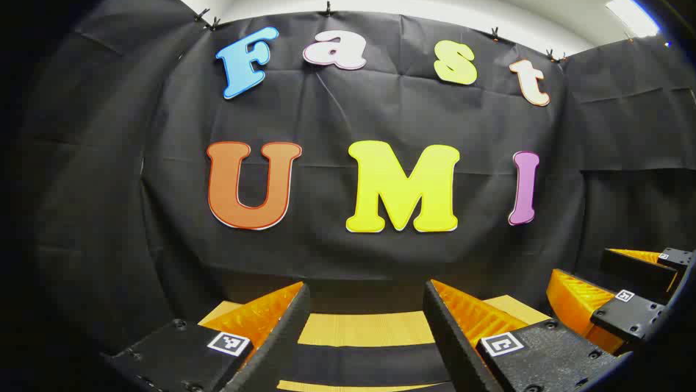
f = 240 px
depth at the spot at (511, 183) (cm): 66.7
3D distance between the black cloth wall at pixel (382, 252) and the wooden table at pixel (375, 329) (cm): 26.4
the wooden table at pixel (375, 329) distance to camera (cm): 55.9
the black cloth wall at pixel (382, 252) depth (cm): 67.5
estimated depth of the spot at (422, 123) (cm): 67.5
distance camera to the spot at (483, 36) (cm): 66.9
